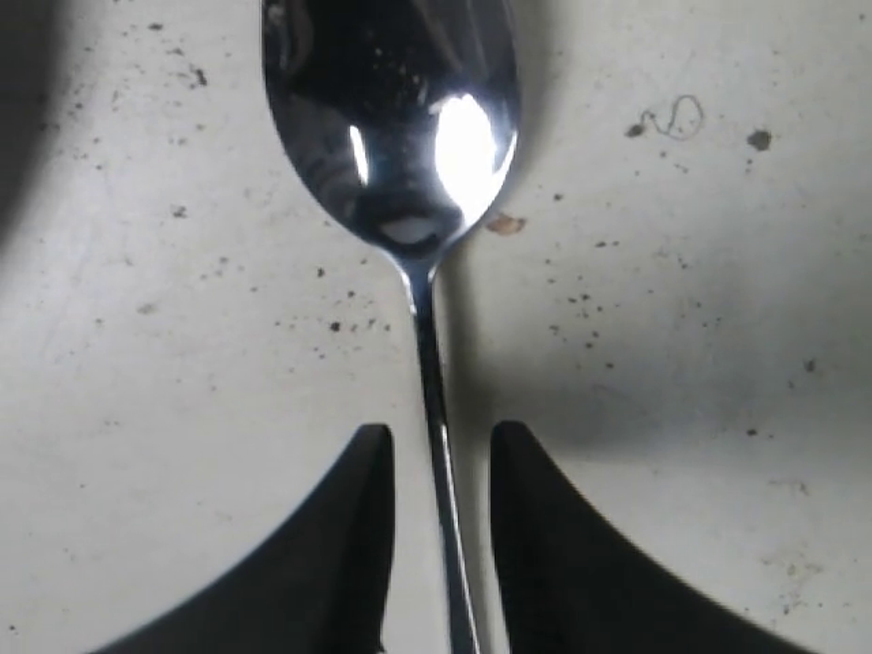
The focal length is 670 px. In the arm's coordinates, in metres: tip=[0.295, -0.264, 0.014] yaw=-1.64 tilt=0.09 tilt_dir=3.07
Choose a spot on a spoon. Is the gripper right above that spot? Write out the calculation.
Spoon: pixel (395, 96)
Spot straight below the gripper: (442, 431)
Offset right in the picture: about -0.007 m
Offset up in the picture: about 0.065 m
Picture right, in the arm's axes = (cos(yaw), sin(yaw)) = (cos(-1.64), sin(-1.64)) = (-0.069, -0.998)
Picture up, in the arm's axes = (-sin(yaw), cos(yaw)) = (0.998, -0.069)
Move = offset right * picture right + offset up * picture up = -0.007 * (-0.069, -0.998) + 0.065 * (0.998, -0.069) = (0.065, 0.003) m
Goal = tip + move = (0.295, -0.264) + (0.065, 0.003) = (0.360, -0.261) m
Length of the move = sqrt(0.065^2 + 0.003^2) = 0.065 m
Lined up (within 0.02 m)? 0.065 >= 0.02, so no
